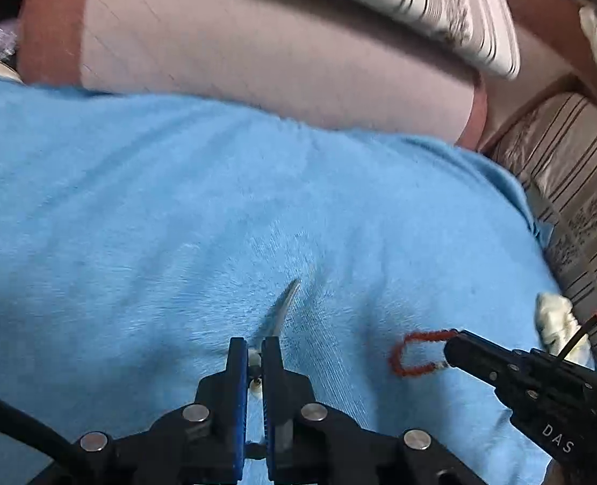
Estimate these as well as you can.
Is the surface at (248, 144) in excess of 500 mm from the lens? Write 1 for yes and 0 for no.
0
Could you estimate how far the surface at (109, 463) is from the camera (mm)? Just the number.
52
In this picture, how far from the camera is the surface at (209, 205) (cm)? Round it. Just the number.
25
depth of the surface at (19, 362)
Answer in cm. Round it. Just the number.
12
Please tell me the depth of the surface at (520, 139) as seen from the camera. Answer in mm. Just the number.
560
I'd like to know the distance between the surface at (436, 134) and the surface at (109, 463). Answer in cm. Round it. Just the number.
61
